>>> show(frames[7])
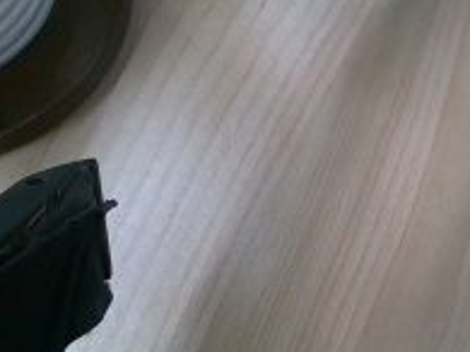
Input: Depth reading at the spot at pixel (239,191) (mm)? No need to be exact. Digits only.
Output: 159
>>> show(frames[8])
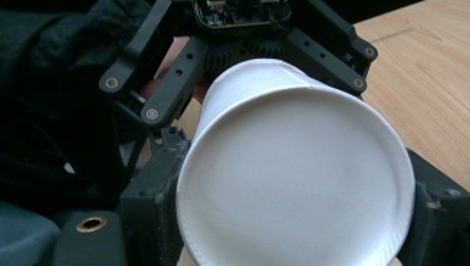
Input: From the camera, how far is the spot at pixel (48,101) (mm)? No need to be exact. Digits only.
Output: 336
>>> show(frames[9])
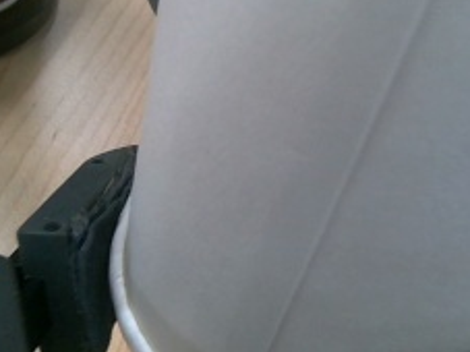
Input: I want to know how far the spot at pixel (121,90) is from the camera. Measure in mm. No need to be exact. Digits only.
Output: 215
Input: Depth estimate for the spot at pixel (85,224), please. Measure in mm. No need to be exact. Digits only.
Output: 74
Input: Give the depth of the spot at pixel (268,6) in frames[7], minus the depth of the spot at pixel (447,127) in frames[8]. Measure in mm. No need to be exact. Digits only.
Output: -98
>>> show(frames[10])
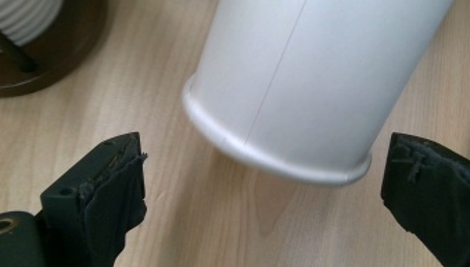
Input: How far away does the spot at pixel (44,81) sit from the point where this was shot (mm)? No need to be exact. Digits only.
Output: 152
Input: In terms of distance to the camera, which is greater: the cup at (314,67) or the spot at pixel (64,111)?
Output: spot at pixel (64,111)
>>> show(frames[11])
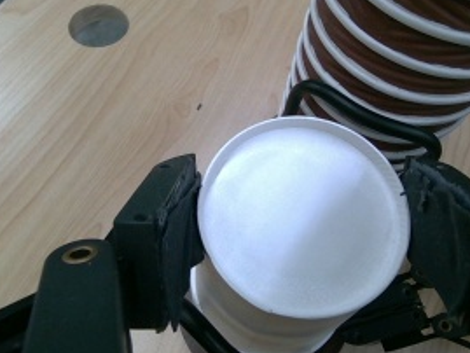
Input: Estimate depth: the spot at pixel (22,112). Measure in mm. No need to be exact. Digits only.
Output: 293
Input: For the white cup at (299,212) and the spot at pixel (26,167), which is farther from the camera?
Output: spot at pixel (26,167)
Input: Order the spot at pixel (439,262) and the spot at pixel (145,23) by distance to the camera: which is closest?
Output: spot at pixel (439,262)
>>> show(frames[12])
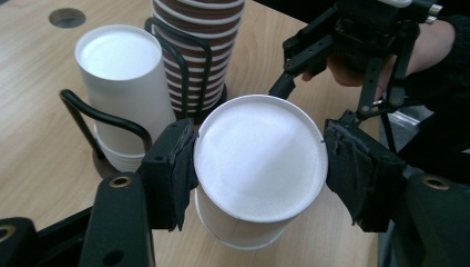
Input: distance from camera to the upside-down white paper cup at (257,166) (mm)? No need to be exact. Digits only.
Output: 97
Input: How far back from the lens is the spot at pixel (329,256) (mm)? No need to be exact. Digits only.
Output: 259
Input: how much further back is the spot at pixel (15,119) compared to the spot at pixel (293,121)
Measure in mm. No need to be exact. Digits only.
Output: 155
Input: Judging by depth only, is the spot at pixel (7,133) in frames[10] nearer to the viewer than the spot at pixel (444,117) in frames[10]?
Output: Yes
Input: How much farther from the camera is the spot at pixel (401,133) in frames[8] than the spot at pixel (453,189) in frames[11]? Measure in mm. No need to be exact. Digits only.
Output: 203
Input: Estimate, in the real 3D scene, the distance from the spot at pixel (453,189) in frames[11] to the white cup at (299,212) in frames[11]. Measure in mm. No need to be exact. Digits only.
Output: 37
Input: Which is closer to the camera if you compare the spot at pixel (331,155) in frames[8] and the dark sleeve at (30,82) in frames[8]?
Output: spot at pixel (331,155) in frames[8]
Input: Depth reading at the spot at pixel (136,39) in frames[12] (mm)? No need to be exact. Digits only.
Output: 171
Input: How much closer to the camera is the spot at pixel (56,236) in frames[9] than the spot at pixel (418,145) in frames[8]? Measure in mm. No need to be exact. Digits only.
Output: 199
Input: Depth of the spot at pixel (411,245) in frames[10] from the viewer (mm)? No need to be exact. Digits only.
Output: 165
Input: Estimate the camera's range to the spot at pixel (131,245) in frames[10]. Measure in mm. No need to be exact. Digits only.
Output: 145
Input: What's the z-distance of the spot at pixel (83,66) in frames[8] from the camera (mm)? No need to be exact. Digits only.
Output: 314
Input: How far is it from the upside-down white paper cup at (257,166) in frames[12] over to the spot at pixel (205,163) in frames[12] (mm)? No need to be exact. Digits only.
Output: 21
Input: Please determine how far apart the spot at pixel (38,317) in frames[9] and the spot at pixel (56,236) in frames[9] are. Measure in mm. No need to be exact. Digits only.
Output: 13
